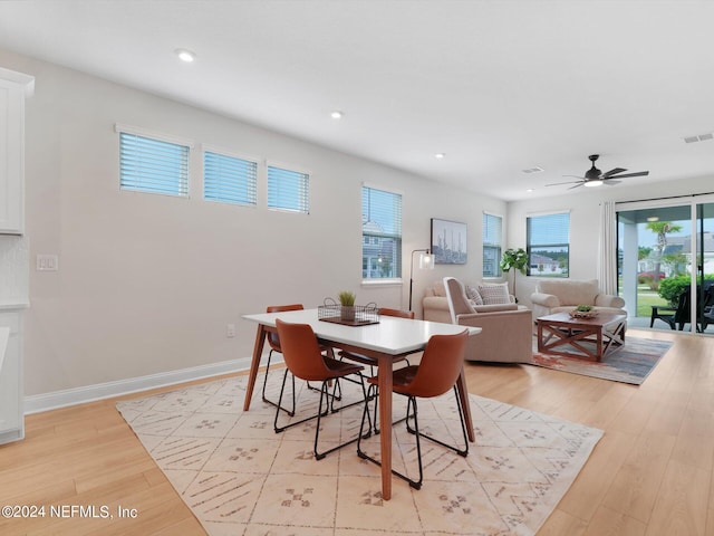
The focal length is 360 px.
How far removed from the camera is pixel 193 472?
199 cm

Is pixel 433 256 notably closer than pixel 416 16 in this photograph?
No

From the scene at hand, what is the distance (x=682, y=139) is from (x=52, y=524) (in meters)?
6.50

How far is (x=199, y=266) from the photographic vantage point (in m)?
3.61

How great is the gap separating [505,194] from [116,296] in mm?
7163

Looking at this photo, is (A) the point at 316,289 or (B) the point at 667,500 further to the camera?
(A) the point at 316,289

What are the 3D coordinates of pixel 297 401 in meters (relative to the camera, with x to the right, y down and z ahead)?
(-0.51, 1.14, 3.06)

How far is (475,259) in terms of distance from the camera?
7.45 m

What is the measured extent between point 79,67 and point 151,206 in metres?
1.18

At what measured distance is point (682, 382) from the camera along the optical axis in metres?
3.63

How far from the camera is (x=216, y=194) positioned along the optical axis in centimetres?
375

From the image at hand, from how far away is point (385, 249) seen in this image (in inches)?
220

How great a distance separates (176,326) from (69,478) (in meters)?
1.64

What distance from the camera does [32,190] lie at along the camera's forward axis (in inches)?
109

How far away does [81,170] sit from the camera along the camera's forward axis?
116 inches

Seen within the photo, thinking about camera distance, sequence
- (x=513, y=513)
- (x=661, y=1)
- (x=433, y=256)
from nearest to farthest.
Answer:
(x=513, y=513)
(x=661, y=1)
(x=433, y=256)

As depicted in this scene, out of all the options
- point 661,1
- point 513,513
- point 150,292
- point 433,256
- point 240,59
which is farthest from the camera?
point 433,256

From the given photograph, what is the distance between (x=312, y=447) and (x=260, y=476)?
0.41 meters

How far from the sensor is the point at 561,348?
4996mm

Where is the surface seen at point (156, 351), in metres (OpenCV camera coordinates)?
(-1.88, 0.78, 3.36)

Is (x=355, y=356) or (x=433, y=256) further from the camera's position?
(x=433, y=256)

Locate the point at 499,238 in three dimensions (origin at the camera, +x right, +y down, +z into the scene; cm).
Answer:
(327, -68, 823)

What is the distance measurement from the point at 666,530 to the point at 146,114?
14.8 feet
